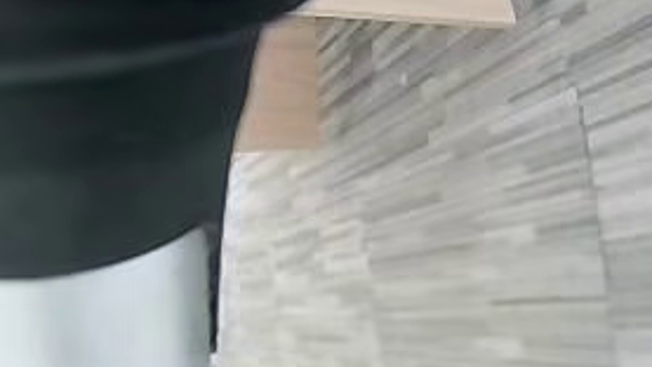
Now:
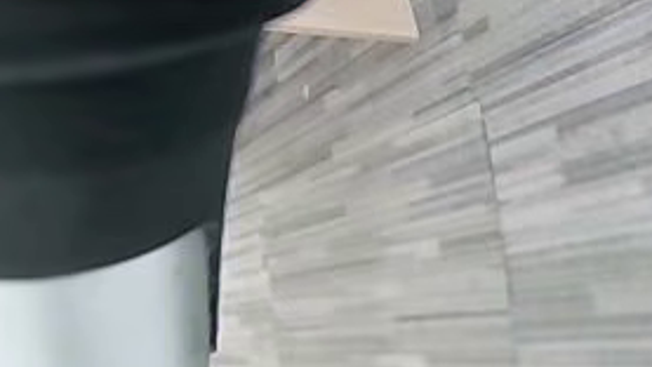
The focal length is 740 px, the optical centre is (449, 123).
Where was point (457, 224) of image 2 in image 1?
[553, 210]
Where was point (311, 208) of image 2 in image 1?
[407, 191]
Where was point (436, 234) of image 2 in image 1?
[531, 219]
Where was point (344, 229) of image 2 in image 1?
[439, 212]
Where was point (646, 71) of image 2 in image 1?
out of view
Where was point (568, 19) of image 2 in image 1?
out of view
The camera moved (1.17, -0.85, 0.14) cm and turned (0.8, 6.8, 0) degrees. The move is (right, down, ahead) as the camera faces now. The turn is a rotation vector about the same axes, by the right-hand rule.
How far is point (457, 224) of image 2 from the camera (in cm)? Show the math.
Same point in image 1: (553, 210)
Lens distortion: small
Corrected for the turn = (553, 210) rotated by (-0.8, -6.8, 0) degrees = (465, 220)
Disparity in x = 465 - 457 = 8 px, too small to triangulate
Estimated depth ~ 114.5 cm
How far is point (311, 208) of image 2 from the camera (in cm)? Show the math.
Same point in image 1: (407, 191)
Lens distortion: small
Corrected for the turn = (407, 191) rotated by (-0.8, -6.8, 0) degrees = (318, 202)
Disparity in x = 318 - 311 = 7 px, too small to triangulate
Estimated depth ~ 155.2 cm
